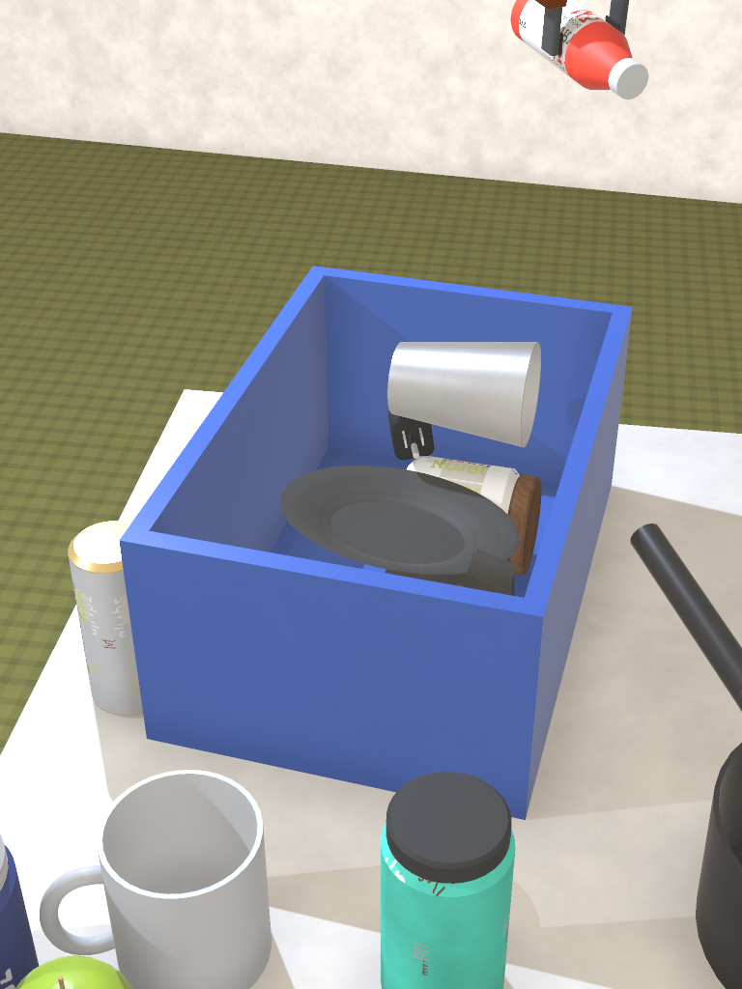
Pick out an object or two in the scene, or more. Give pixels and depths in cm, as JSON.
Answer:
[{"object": "jar", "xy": [445, 885], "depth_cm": 69.4}, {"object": "plug", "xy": [411, 437], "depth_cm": 105.7}]

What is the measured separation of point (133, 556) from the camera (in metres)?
0.855

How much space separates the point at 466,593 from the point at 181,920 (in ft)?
0.782

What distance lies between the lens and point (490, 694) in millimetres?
837

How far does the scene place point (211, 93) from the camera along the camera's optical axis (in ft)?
10.871

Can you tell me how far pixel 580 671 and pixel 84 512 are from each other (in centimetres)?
136.2

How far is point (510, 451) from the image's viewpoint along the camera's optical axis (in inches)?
46.40

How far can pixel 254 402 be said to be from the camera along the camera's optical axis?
1.014m

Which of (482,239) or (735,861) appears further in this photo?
(482,239)

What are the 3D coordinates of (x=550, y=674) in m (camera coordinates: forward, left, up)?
(0.896, -0.115, -0.115)

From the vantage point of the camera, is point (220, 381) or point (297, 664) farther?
point (220, 381)

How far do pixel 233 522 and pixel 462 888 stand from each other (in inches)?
15.34

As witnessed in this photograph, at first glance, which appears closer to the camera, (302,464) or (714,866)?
(714,866)

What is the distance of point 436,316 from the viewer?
1.124 metres

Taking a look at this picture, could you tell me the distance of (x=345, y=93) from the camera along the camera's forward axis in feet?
10.602

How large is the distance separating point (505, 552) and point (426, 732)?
0.459 ft

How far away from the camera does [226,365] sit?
2.585 meters

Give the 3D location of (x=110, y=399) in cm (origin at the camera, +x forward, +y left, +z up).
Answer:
(249.1, 46.2, 16.9)
